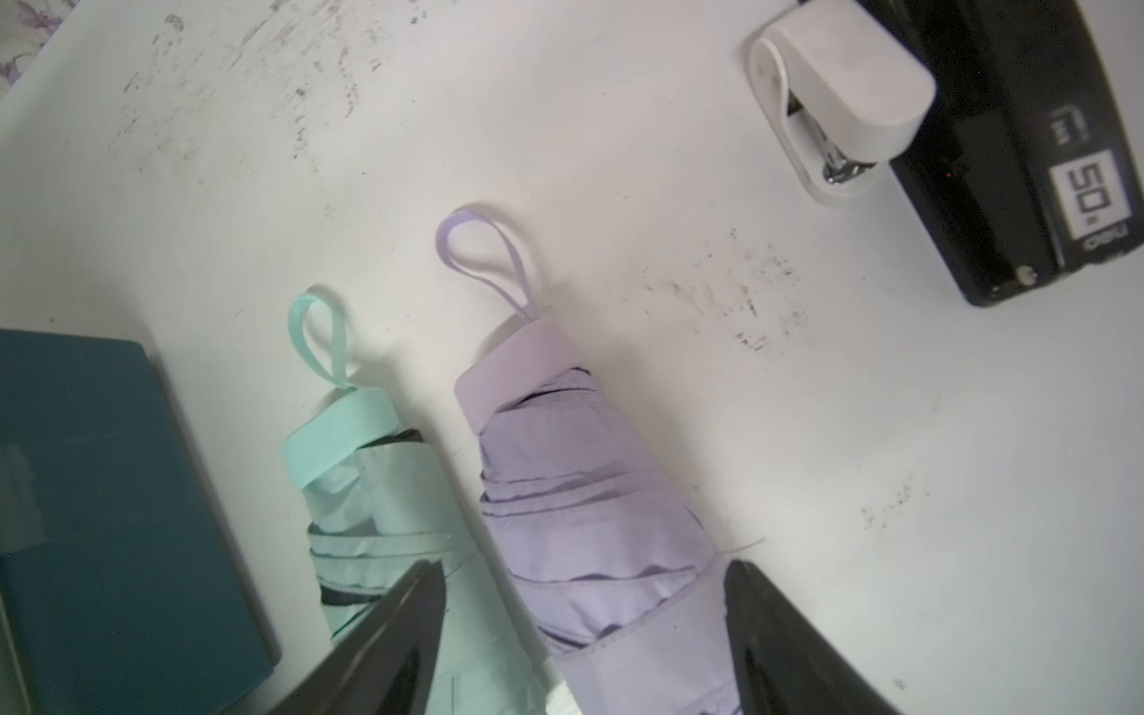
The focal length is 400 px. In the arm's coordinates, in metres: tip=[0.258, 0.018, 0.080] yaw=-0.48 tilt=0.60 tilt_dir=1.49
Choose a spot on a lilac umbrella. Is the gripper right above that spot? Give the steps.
Lilac umbrella: pixel (614, 562)
Where the gripper would land: (608, 528)
Error right in the image ≈ 0.002 m
Error up in the image ≈ -0.010 m
Image right, in the arm's axes = (cos(yaw), sin(yaw)) = (cos(-0.48), sin(-0.48)) = (0.887, -0.462)
Image up, in the arm's axes = (-sin(yaw), cos(yaw)) = (0.462, 0.887)
Move = error right · image right + error up · image up = 0.002 · (0.887, -0.462) + (-0.010) · (0.462, 0.887) = (-0.003, -0.010) m
Target = tip + move = (0.258, 0.018) + (-0.003, -0.010) = (0.255, 0.008) m
Length of the move = √((-0.003)² + (-0.010)²) = 0.010 m
Lined up (within 0.02 m)? 0.010 < 0.02, so yes
